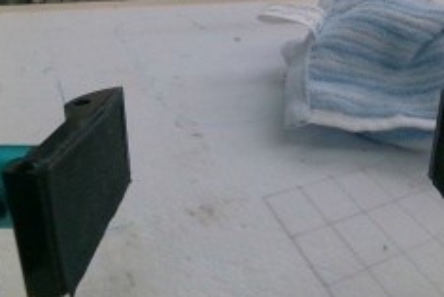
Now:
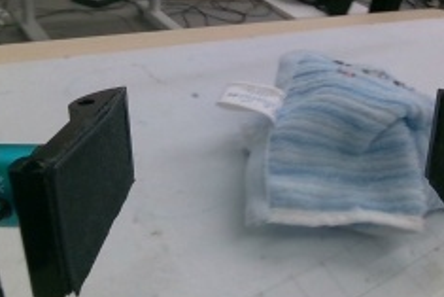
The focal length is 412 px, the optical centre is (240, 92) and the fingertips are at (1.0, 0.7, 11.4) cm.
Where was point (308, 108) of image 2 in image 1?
[350, 19]
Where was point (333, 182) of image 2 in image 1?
[375, 93]
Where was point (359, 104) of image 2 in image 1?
[402, 15]
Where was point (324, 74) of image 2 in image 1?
out of view
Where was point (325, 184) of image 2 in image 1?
[367, 94]
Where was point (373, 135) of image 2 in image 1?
[416, 45]
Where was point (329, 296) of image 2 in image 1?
[371, 194]
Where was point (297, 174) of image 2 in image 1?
[338, 82]
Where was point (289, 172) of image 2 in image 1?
[330, 79]
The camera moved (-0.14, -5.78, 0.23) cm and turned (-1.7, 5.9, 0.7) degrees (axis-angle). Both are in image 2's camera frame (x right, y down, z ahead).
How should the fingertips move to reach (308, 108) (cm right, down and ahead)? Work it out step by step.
Same point in image 1: (350, 19)
Lens distortion: small
With the camera's turn undone = (350, 19) rotated by (1.7, -5.9, -0.7) degrees = (305, 7)
Disparity in y = 7 − 108 = -101 px
Pixels from centre = 7 − 92 = -85 px
Depth = (focal length × move down − pixels from centre × move ahead) / disparity = (412 × (-5.78) − (-85) × 0.23) / (-101) = (-2381.36 − (-19.55)) / (-101) = -2361.81 / (-101) = 23.4 cm
Right of the camera = (x − centre x) × depth / focal length = (308 − 240) × 23.4 / 412 = 3.9 cm
Down from the camera = (y − centre y) × depth / focal length = (108 − 92) × 23.4 / 412 = 0.9 cm
Offset = (right, down, depth) − fingertips = (3.9, 0.9, 23.4) − (1.0, 0.7, 11.4) = (2.9, 0.2, 12.0) cm
Would closing now pinch that exact spot? no
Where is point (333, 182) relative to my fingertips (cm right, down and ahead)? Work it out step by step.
Same point in image 1: (375, 93)
Lens distortion: small
With the camera's turn undone = (375, 93) rotated by (1.7, -5.9, -0.7) degrees = (329, 80)
Disparity in y = 80 − 182 = -102 px
Pixels from centre = 80 − 92 = -12 px
Depth = (focal length × move down − pixels from centre × move ahead) / disparity = (412 × (-5.78) − (-12) × 0.23) / (-102) = (-2381.36 − (-2.76)) / (-102) = -2378.6 / (-102) = 23.3 cm
Right of the camera = (x − centre x) × depth / focal length = (333 − 240) × 23.3 / 412 = 5.3 cm
Down from the camera = (y − centre y) × depth / focal length = (182 − 92) × 23.3 / 412 = 5.1 cm
Offset = (right, down, depth) − fingertips = (5.3, 5.1, 23.3) − (1.0, 0.7, 11.4) = (4.3, 4.4, 11.9) cm
Would closing now pinch that exact spot? no
